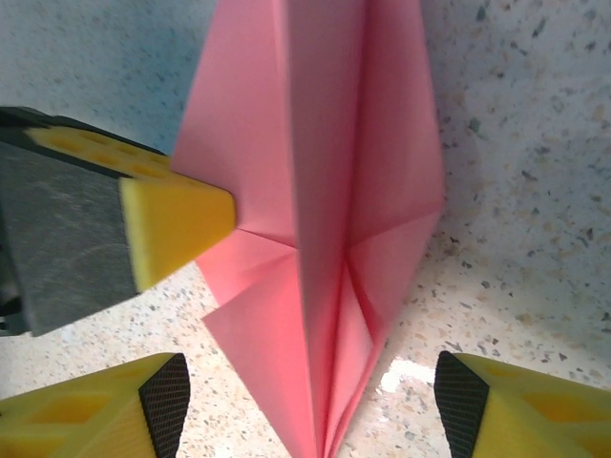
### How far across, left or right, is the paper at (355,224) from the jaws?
Right: 1.4 cm

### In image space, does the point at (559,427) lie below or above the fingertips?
Below

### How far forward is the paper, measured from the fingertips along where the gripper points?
4.3 cm

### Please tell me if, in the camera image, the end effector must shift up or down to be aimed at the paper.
Up

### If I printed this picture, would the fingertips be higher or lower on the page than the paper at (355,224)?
Lower

